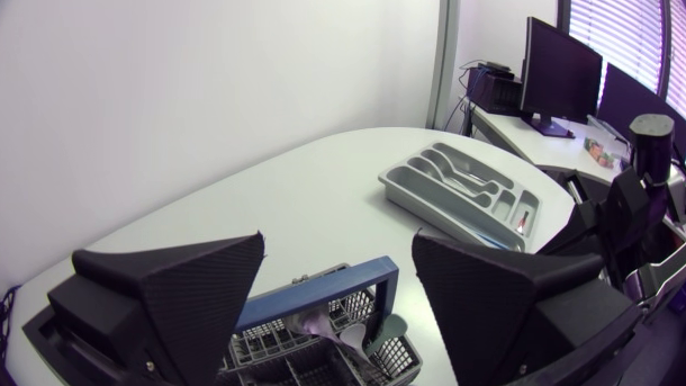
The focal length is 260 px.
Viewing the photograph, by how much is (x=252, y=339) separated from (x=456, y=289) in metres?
0.220

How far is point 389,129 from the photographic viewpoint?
2.898 feet

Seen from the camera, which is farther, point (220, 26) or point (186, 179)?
point (186, 179)

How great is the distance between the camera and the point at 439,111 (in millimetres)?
886

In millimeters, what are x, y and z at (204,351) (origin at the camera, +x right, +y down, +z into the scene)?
(-41, 49, 58)

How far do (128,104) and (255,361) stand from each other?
540mm

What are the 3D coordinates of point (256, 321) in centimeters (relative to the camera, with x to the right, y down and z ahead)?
(-5.1, 7.8, 13.3)

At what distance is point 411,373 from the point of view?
0.186 m

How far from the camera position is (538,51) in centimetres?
74.5

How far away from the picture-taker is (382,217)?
0.529 meters

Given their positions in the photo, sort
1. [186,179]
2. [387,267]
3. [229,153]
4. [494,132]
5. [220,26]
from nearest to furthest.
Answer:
[387,267] < [220,26] < [186,179] < [229,153] < [494,132]

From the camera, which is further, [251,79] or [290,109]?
[290,109]

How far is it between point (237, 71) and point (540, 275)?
0.665m

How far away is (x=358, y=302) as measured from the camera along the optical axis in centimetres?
25.6

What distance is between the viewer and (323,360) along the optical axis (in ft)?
0.830

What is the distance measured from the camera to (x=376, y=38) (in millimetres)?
807

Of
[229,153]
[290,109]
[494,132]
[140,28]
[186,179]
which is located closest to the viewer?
[140,28]

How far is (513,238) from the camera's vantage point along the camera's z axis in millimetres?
433

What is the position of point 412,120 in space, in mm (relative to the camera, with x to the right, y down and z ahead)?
(356, -364, 1233)

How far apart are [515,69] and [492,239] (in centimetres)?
172.6

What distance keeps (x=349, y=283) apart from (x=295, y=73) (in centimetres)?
65.2

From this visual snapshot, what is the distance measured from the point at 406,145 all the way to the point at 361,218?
376mm
